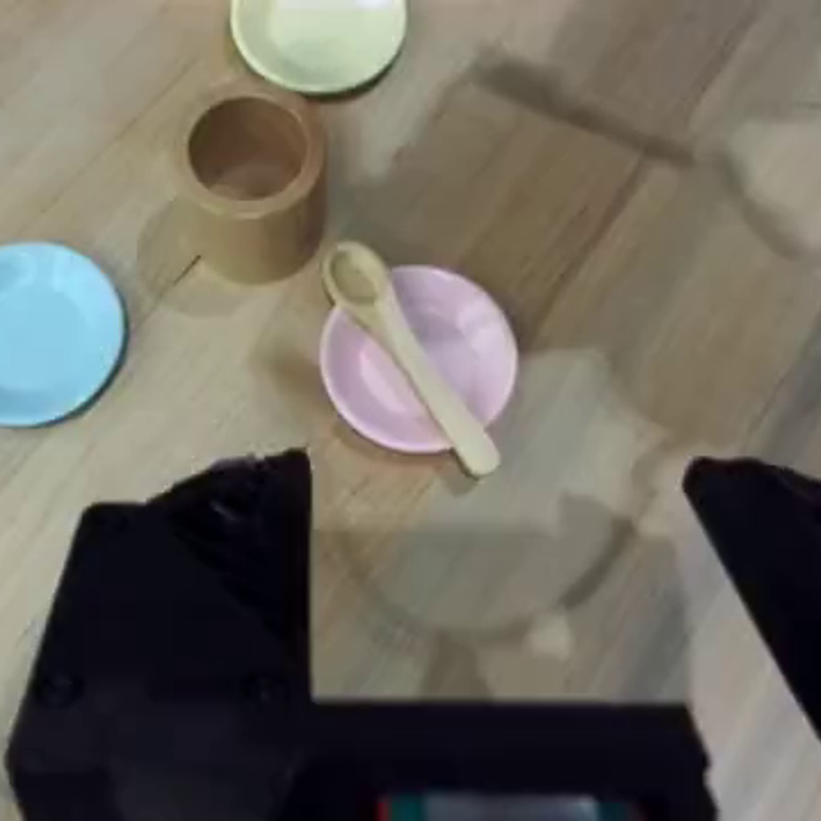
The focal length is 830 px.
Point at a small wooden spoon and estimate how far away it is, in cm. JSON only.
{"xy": [356, 272], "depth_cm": 33.9}
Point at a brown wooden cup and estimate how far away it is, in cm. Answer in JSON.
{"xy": [252, 151], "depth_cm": 34.2}
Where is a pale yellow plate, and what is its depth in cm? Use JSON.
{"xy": [322, 44], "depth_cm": 38.1}
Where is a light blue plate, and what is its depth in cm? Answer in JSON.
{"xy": [28, 320], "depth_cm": 34.5}
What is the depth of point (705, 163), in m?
0.37
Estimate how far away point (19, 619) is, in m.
0.32
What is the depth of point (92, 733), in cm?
9.4
